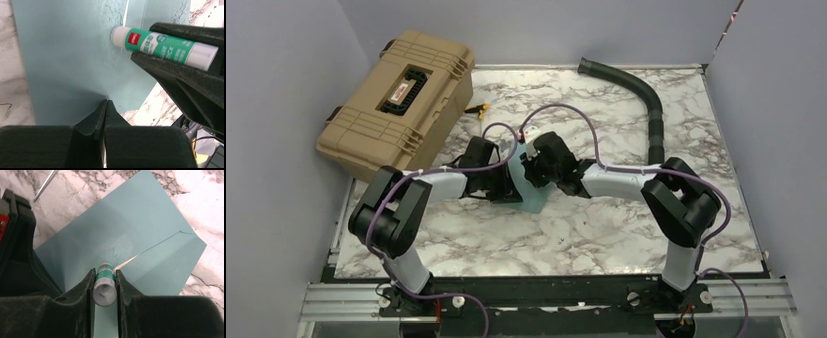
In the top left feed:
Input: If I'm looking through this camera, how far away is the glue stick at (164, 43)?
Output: 91 mm.
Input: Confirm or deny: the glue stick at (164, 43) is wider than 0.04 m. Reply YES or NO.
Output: NO.
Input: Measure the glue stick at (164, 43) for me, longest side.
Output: 77 mm.
